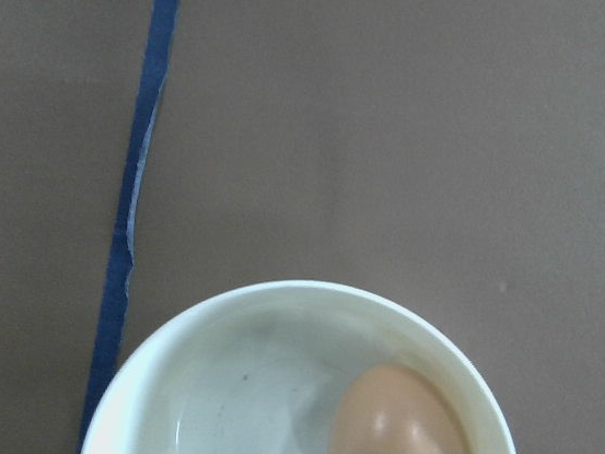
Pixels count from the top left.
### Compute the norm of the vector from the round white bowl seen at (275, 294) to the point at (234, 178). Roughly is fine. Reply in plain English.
The distance of the round white bowl seen at (275, 294) from the point at (234, 178) is about 2 inches.

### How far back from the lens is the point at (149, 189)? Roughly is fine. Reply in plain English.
The camera's distance to the point at (149, 189) comes out to 8 inches.

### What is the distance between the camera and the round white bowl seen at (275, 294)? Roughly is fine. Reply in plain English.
The estimated depth of the round white bowl seen at (275, 294) from the camera is 7 inches.

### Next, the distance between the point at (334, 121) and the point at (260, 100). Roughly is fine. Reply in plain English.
The vector from the point at (334, 121) to the point at (260, 100) has a length of 1 inch.

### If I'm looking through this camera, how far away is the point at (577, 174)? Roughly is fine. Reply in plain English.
The point at (577, 174) has a depth from the camera of 8 inches.

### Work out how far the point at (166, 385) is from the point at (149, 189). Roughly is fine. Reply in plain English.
The direct distance between the point at (166, 385) and the point at (149, 189) works out to 3 inches.

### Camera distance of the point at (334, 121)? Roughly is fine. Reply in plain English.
The estimated depth of the point at (334, 121) from the camera is 8 inches.

